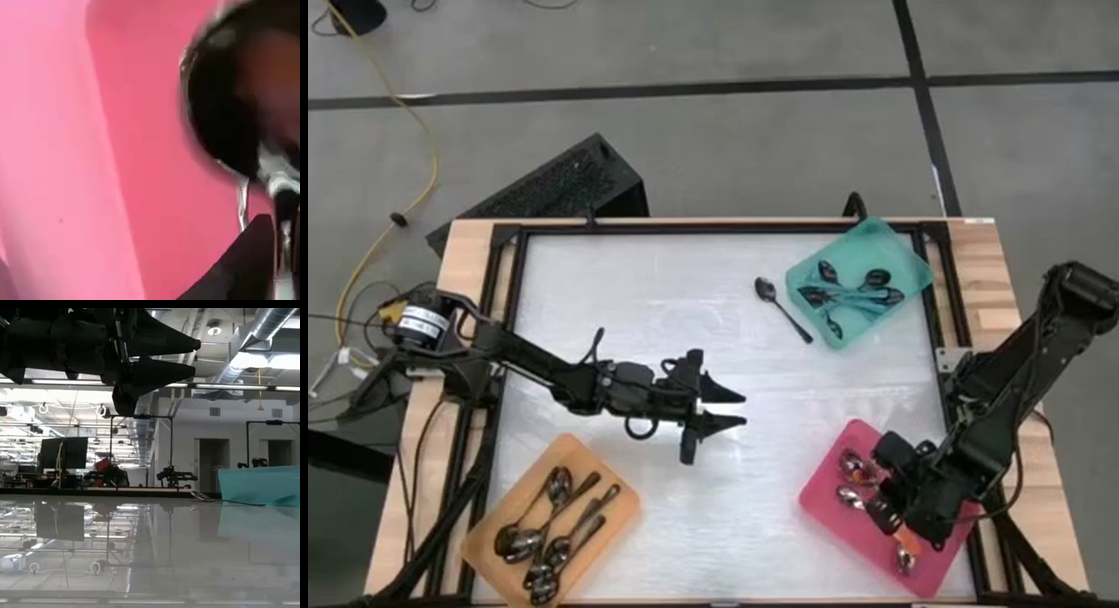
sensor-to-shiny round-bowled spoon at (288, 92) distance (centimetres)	7.3
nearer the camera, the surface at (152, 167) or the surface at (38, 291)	surface at (152, 167)
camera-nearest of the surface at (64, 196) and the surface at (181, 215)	surface at (181, 215)
